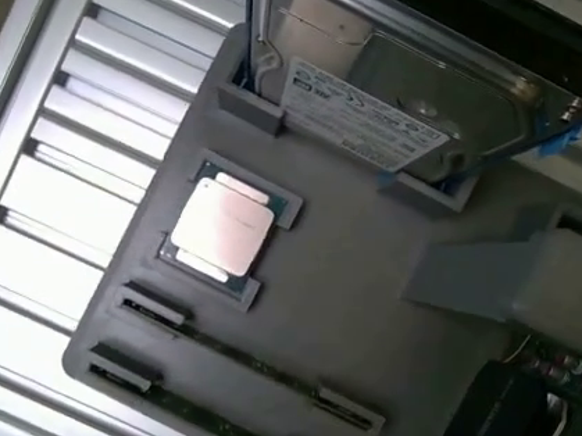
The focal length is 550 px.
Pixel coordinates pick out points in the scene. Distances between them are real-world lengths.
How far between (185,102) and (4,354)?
0.167 meters

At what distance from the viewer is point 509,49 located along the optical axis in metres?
0.148

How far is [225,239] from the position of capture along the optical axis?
27.1 centimetres

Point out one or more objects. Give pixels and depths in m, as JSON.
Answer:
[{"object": "gray tray", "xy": [366, 332], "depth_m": 0.287}]

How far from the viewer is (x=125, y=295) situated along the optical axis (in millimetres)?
255

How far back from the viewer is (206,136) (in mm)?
288

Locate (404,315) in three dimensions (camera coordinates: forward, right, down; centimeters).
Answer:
(29.0, 6.0, 5.2)

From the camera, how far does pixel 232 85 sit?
0.253m

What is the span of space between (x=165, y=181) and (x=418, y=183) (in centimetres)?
12.7

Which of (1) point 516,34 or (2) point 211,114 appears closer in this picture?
(1) point 516,34

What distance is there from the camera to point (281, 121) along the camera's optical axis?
0.267 m

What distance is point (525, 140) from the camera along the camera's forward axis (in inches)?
6.86

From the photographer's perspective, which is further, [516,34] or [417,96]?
[417,96]

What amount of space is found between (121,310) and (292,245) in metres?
0.093

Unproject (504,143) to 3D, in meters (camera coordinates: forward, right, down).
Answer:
(0.182, 0.068, -0.023)

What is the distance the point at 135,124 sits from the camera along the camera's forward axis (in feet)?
0.958

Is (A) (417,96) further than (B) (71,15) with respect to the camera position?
No

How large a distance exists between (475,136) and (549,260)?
0.166 feet
